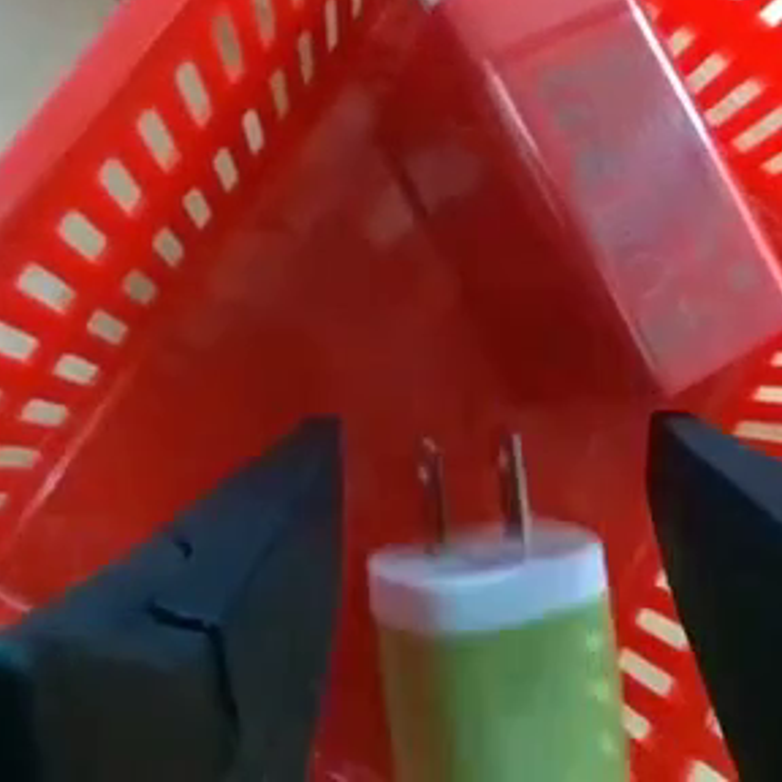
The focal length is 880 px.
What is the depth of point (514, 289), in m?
0.127
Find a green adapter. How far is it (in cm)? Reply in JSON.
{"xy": [484, 636], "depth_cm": 10.9}
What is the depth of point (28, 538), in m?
0.128
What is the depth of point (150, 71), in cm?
8.9
